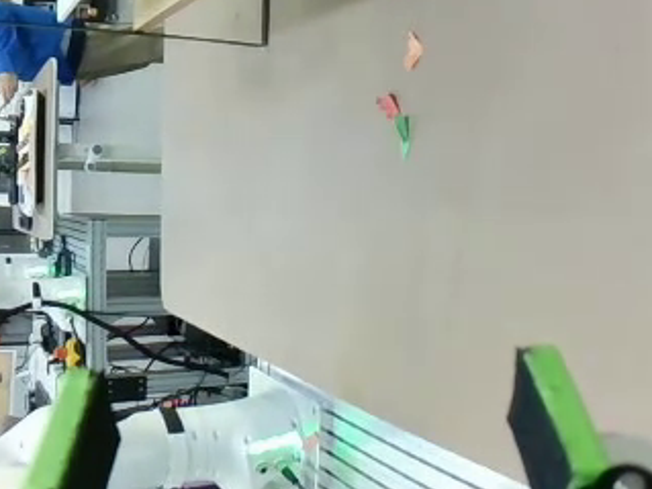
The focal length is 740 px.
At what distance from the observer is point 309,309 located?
0.765 metres

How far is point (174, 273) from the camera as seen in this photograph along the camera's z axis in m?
1.149

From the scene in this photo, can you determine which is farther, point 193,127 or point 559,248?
point 193,127

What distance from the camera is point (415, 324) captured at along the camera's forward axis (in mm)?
604

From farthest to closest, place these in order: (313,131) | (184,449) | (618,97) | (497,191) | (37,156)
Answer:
(37,156), (184,449), (313,131), (497,191), (618,97)

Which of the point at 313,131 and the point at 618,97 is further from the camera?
the point at 313,131

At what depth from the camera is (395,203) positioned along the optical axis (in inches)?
24.54

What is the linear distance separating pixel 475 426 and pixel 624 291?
174 millimetres

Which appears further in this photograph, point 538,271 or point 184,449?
point 184,449

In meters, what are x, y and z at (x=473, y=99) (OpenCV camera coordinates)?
(0.110, -0.106, 0.531)

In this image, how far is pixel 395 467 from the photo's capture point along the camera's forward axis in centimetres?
87.7

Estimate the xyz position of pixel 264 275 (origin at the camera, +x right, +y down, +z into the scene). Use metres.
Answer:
(-0.071, 0.036, 0.856)

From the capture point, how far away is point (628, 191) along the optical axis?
1.345 feet

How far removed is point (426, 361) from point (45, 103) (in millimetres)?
1950

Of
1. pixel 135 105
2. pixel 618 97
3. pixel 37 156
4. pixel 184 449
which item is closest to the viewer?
pixel 618 97

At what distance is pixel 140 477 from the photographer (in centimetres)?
97.3

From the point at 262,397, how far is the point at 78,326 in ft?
4.887

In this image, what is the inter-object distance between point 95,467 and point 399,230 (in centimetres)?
50.0

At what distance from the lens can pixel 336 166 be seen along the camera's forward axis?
0.706 meters

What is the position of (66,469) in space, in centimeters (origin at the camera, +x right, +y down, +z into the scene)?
(-4.5, 4.1, 12.1)

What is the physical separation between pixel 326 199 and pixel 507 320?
27.5cm

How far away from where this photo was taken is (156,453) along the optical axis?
97.4 cm

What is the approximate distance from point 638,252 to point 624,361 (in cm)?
6.6
